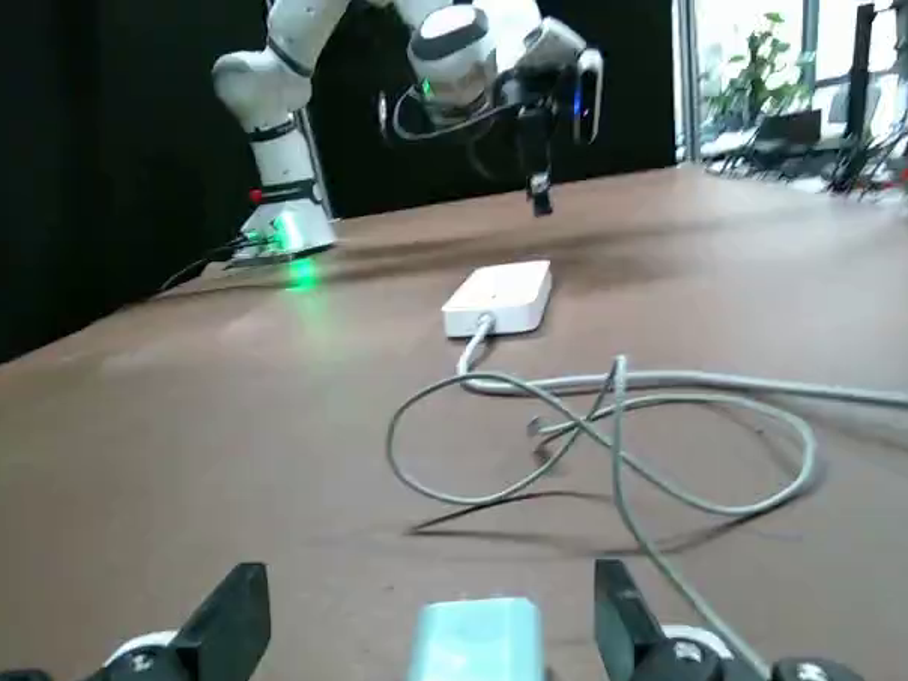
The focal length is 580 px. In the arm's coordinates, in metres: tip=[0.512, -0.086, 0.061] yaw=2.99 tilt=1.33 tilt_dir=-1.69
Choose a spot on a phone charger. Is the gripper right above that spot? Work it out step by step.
Phone charger: pixel (477, 668)
Where the gripper would land: (459, 673)
Gap right in the picture ~ 0.005 m
Gap up in the picture ~ 0.002 m
Picture right, in the arm's axes = (cos(yaw), sin(yaw)) = (cos(2.99), sin(2.99)) = (-0.989, 0.151)
Picture up, in the arm's axes = (-sin(yaw), cos(yaw)) = (-0.151, -0.989)
Move = gap right * picture right + gap up * picture up = 0.005 * (-0.989, 0.151) + 0.002 * (-0.151, -0.989) = (-0.005, -0.001) m
Goal = tip + move = (0.512, -0.086) + (-0.005, -0.001) = (0.507, -0.087) m
Distance to move = sqrt((-0.005)**2 + (-0.001)**2) = 0.005 m
Lined up (within 0.02 m)? 0.005 < 0.02, so yes
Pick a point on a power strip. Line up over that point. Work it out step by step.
Power strip: pixel (511, 292)
Where the gripper would land: (459, 673)
Gap right in the picture ~ 0.045 m
Gap up in the picture ~ 0.415 m
Picture right, in the arm's axes = (cos(yaw), sin(yaw)) = (cos(2.99), sin(2.99)) = (-0.989, 0.151)
Picture up, in the arm's axes = (-sin(yaw), cos(yaw)) = (-0.151, -0.989)
Move = gap right * picture right + gap up * picture up = 0.045 * (-0.989, 0.151) + 0.415 * (-0.151, -0.989) = (-0.107, -0.404) m
Goal = tip + move = (0.512, -0.086) + (-0.107, -0.404) = (0.405, -0.490) m
Distance to move = sqrt((-0.107)**2 + (-0.404)**2) = 0.418 m
Already lined up (within 0.02 m)? 0.418 >= 0.02, so no
